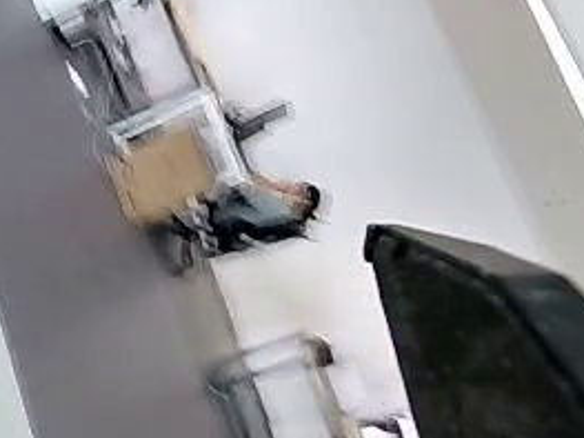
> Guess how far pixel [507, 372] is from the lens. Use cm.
The camera is 7.3 cm from pixel [507, 372].
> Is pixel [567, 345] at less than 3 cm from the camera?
nope
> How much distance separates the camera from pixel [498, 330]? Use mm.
I'd estimate 74 mm.
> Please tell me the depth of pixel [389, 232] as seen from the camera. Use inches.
The depth is 3.9 in.
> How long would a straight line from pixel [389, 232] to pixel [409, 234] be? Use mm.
About 5 mm.
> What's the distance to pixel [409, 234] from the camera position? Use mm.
The camera is 95 mm from pixel [409, 234].
